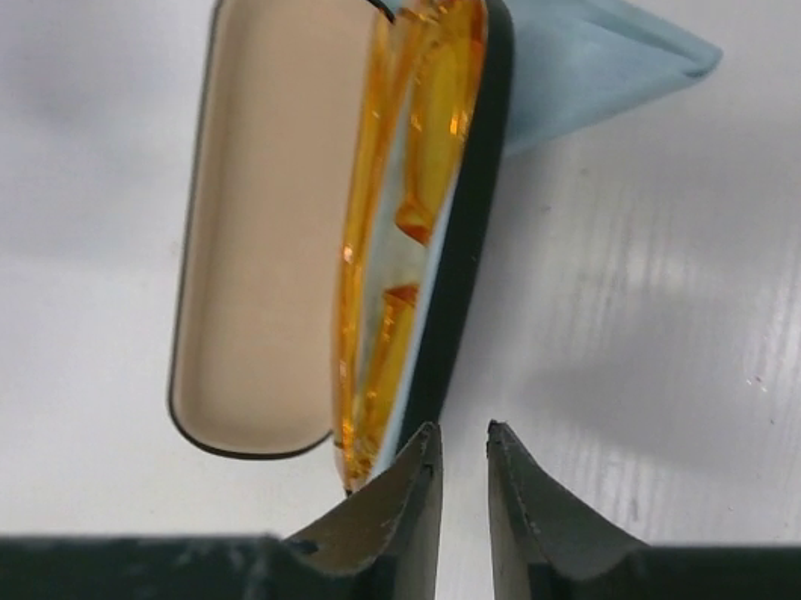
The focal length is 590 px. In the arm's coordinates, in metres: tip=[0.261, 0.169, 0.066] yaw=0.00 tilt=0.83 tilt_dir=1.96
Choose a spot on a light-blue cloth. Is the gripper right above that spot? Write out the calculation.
Light-blue cloth: at (594, 56)
Spot straight below the gripper: (529, 397)
Offset right in the picture ≈ 0.021 m
Offset up in the picture ≈ 0.105 m
Picture right, in the arm's axes = (cos(yaw), sin(yaw)) = (cos(0.00), sin(0.00)) = (1.000, 0.000)
Picture up, in the arm's axes = (-sin(yaw), cos(yaw)) = (0.000, 1.000)
Move = offset right * picture right + offset up * picture up = 0.021 * (1.000, 0.000) + 0.105 * (0.000, 1.000) = (0.021, 0.105) m
New position = tip + move = (0.261, 0.169) + (0.021, 0.105) = (0.282, 0.274) m
Length of the move = sqrt(0.021^2 + 0.105^2) = 0.107 m
Lined up (within 0.02 m)? 0.107 >= 0.02, so no
